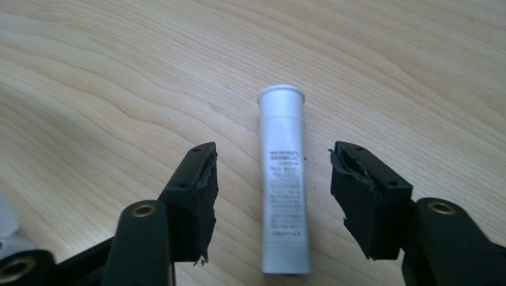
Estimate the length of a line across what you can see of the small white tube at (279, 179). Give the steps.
True span: about 1.9 cm
Opposite edges: (262, 180), (303, 179)
Span in pixels = sqrt((303 - 262)^2 + (180 - 179)^2) = 41 px
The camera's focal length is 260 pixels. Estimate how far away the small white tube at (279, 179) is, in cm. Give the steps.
Distance = focal length * true span / span in pixels = 260 * 1.9 / 41 = 12.0 cm
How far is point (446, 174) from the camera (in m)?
0.140
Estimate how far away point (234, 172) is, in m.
0.143
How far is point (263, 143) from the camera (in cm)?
12.8
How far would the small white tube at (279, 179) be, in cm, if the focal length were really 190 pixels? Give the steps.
Distance = focal length * true span / span in pixels = 190 * 1.9 / 41 = 8.8 cm
